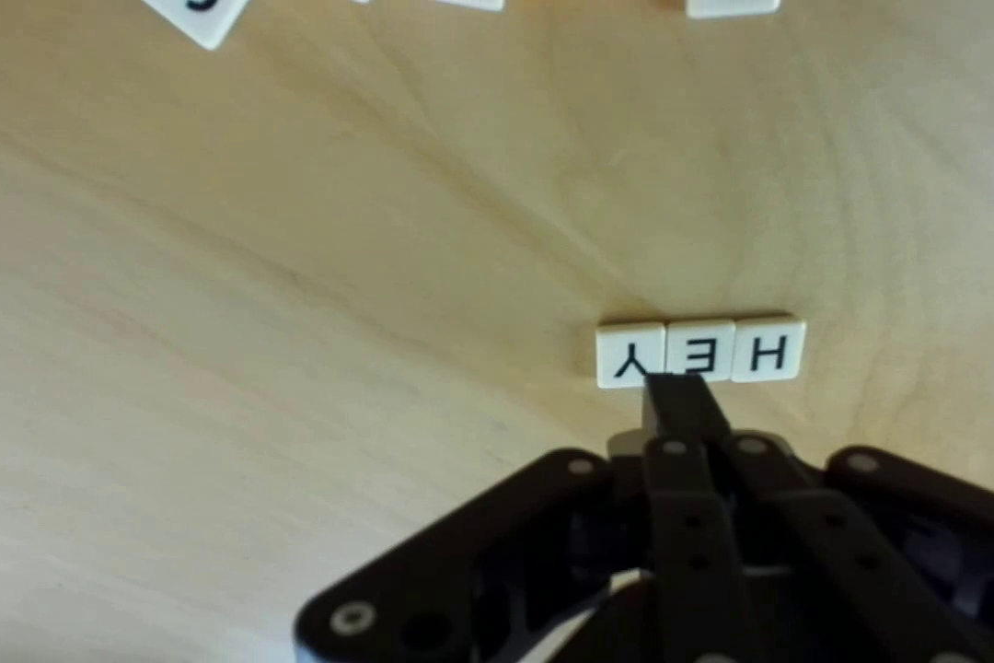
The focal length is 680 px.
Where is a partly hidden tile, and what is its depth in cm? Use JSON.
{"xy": [698, 355], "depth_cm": 18.5}
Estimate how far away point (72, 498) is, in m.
0.211
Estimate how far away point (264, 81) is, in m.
0.147
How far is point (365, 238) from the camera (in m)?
0.167
